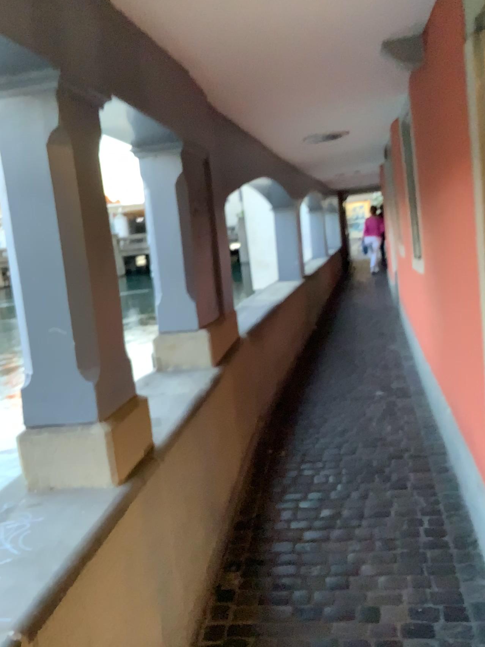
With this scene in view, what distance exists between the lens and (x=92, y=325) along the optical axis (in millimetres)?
1737

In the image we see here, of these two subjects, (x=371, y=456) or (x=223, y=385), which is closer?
(x=223, y=385)

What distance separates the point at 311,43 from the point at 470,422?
5.44 feet

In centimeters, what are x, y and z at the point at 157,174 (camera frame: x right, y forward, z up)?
(-41, 292, 71)

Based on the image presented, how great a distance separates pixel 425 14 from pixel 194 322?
1.75 m

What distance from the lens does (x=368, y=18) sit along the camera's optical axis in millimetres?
2320

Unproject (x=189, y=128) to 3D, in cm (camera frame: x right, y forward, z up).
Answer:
(-26, 297, 95)

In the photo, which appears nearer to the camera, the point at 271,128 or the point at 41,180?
the point at 41,180

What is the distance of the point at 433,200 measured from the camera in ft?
8.84

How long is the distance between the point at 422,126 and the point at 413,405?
217 cm

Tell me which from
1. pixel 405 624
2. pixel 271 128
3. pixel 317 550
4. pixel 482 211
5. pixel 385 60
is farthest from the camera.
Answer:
pixel 271 128

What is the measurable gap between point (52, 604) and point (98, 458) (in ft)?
1.74

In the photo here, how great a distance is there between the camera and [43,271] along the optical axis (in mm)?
1687

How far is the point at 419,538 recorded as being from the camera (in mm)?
2569

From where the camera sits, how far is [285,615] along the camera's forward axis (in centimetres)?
220

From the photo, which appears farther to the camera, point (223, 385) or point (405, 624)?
point (223, 385)

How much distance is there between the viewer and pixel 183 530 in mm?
2169

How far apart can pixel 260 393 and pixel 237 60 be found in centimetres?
226

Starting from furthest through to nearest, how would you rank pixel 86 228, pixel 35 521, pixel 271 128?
pixel 271 128 → pixel 86 228 → pixel 35 521

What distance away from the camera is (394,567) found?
239 centimetres

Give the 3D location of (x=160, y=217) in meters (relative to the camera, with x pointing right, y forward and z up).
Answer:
(-0.40, 2.97, 0.52)

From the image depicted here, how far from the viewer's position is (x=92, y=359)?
1.74 m

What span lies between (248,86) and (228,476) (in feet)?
6.55
